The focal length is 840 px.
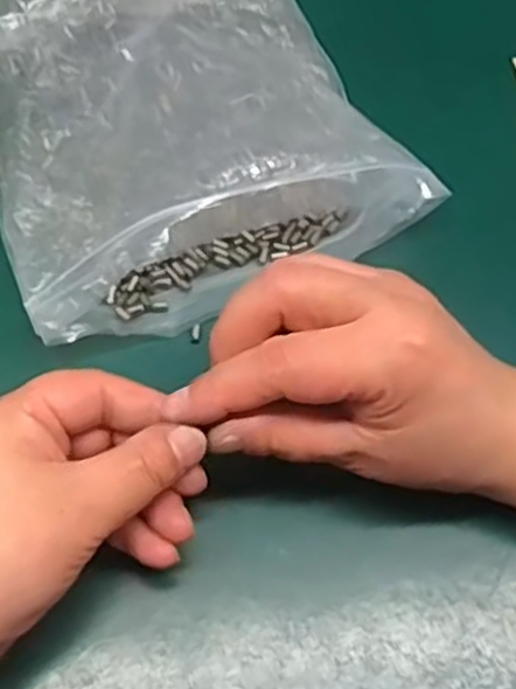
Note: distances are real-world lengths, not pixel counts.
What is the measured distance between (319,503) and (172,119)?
200mm

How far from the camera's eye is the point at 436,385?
0.277 m

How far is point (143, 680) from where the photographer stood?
0.297m

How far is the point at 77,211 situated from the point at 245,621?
191 millimetres

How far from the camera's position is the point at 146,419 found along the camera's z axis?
29.5cm

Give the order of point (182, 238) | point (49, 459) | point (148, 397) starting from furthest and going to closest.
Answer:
1. point (182, 238)
2. point (148, 397)
3. point (49, 459)

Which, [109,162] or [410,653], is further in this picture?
[109,162]

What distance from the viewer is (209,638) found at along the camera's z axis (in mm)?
306

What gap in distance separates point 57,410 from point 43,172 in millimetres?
147

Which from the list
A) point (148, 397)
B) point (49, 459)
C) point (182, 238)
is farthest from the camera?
point (182, 238)

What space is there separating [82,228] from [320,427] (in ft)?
0.500

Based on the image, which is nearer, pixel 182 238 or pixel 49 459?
pixel 49 459

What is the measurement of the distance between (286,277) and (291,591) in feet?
0.393

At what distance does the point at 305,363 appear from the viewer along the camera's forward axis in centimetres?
27.3

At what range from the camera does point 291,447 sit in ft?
0.960

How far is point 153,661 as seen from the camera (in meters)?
0.301

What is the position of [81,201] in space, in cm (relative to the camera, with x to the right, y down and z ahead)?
(-8.3, -6.6, 38.1)

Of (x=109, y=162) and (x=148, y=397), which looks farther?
(x=109, y=162)

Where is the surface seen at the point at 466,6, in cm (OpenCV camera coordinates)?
(16.4, -27.1, 68.6)

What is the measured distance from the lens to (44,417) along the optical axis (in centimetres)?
27.7

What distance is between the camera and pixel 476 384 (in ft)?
0.964

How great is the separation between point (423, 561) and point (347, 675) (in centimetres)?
5.1

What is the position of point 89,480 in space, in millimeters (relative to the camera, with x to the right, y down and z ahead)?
(-55, 44, 268)
